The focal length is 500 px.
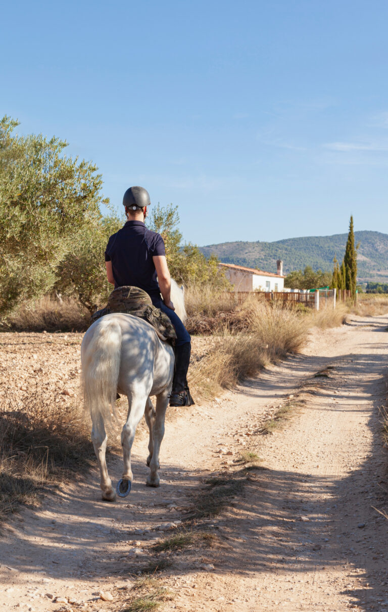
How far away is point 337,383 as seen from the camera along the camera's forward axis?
12.2 meters

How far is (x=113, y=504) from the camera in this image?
512cm

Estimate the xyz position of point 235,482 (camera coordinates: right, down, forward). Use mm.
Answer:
(447, 1912, 5441)

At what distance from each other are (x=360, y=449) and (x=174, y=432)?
9.64 feet

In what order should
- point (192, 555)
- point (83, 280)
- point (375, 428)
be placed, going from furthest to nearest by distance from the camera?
point (83, 280) → point (375, 428) → point (192, 555)

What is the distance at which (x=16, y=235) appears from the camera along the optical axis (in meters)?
8.67

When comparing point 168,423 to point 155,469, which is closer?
point 155,469

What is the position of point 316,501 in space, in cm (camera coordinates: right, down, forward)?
(123, 198, 506)

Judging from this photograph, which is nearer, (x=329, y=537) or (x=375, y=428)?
(x=329, y=537)

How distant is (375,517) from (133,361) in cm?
259

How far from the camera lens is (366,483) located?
5469 mm

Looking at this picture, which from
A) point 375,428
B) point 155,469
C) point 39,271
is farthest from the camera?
point 39,271

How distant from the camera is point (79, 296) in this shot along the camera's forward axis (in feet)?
56.6

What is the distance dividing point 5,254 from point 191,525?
6541 millimetres

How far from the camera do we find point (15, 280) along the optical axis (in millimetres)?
11859

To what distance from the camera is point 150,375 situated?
4.79 metres

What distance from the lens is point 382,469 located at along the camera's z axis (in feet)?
19.3

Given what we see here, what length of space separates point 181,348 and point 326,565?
2.54 m

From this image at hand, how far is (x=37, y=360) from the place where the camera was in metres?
9.34

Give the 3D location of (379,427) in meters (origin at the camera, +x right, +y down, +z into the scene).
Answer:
(2.94, 1.93, 7.96)

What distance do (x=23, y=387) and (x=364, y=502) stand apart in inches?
192

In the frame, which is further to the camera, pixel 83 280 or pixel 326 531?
pixel 83 280

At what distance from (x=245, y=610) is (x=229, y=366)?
30.0 feet
